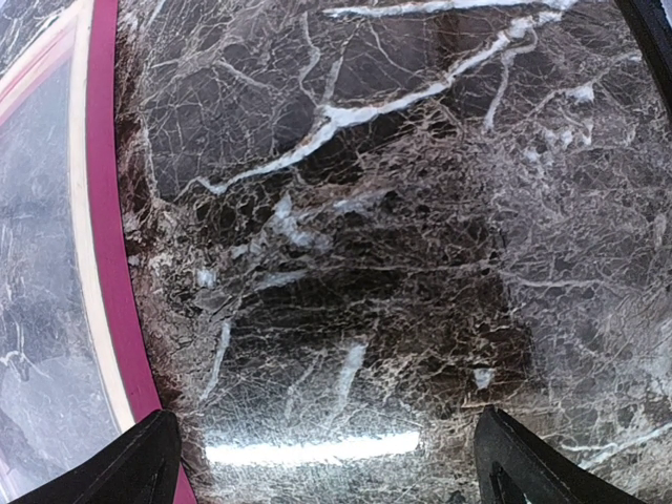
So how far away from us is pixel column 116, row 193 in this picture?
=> 150 mm
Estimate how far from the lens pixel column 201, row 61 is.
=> 136 mm
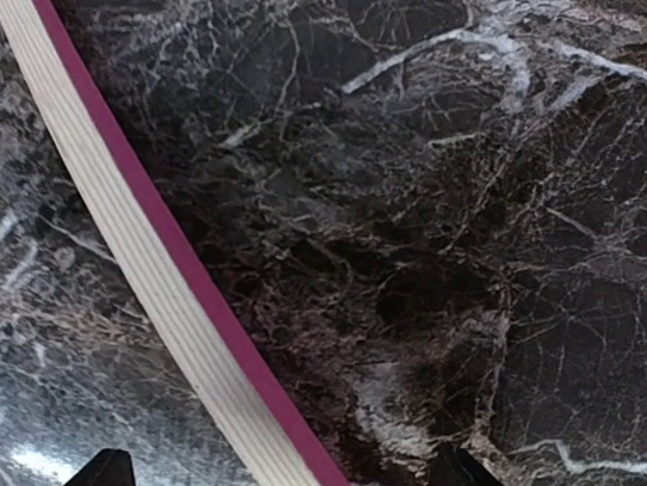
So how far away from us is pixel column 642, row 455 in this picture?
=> 119 mm
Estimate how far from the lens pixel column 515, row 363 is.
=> 127 mm
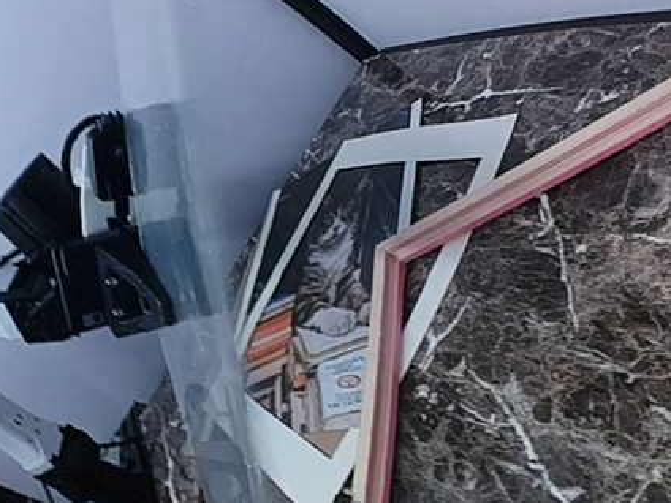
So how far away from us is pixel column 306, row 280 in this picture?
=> 628 mm
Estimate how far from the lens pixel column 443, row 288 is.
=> 451 mm
